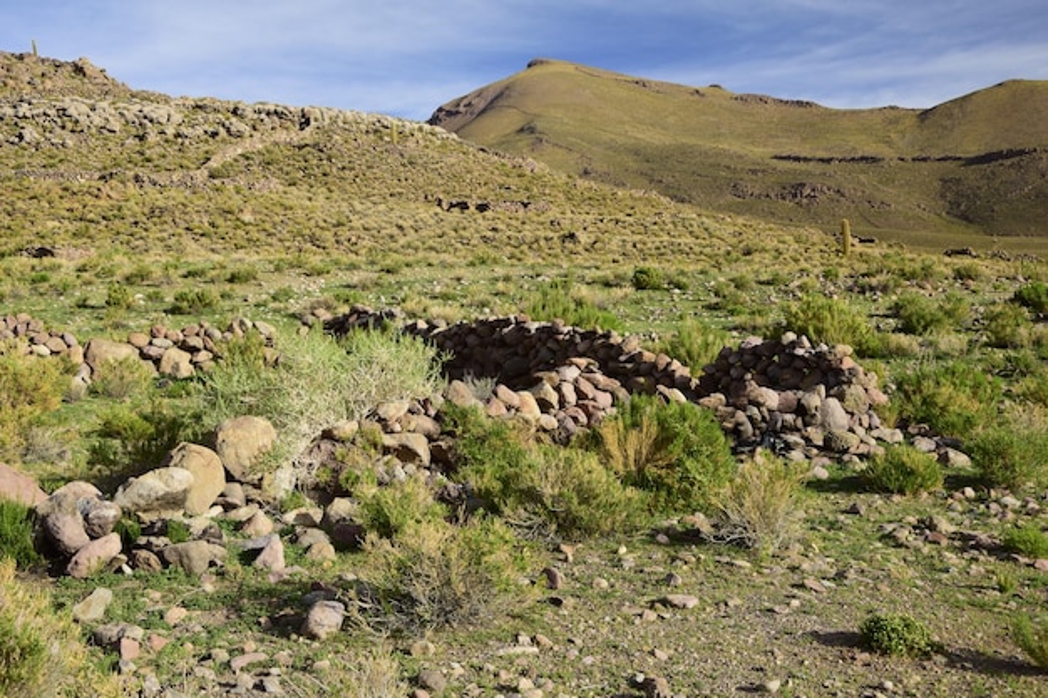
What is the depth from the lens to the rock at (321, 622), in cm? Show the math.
Edge pixels: (304, 619), (344, 619)
Real span parallel to the image plane ≈ 22.2 cm
Apparent span = 344 - 304 = 40 px
Focal length ≈ 820 px
Depth = focal length × real span / apparent span = 820 × 22.2 / 40 = 455.1 cm
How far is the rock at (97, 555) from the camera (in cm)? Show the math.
Edge pixels: (68, 574), (120, 536)
Real span parallel to the image plane ≈ 41.8 cm
Apparent span = √((120 - 68)² + (574 - 536)²) = 64 px
Depth = focal length × real span / apparent span = 820 × 41.8 / 64 = 535.6 cm
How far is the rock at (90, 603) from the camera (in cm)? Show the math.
Edge pixels: (75, 620), (111, 590)
Real span parallel to the image plane ≈ 26.5 cm
Apparent span = √((111 - 75)² + (620 - 590)²) = 47 px
Depth = focal length × real span / apparent span = 820 × 26.5 / 47 = 462.3 cm
